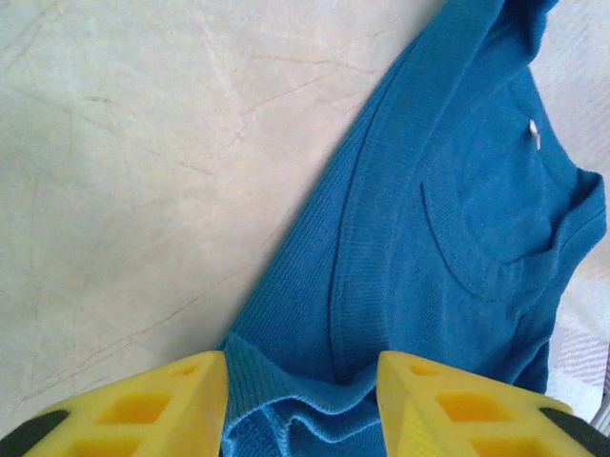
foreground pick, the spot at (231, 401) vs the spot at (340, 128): The spot at (231, 401).
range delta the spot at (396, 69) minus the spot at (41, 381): 2.2 inches.
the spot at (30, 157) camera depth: 3.6 inches.
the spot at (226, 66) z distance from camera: 4.5 inches.
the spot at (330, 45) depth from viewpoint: 5.4 inches.
